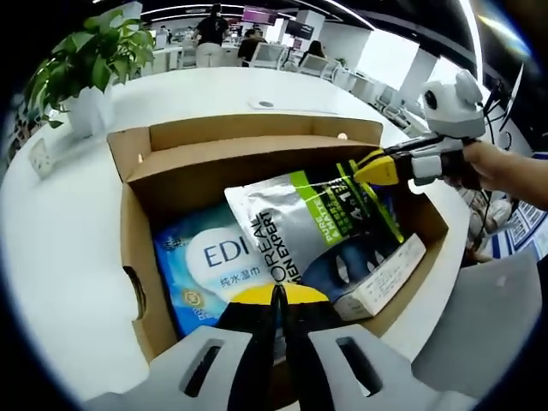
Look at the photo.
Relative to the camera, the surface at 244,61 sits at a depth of 1953mm.
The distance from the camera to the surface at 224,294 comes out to 121mm.
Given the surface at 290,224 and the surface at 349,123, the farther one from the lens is the surface at 349,123.
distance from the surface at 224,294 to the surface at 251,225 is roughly 58mm
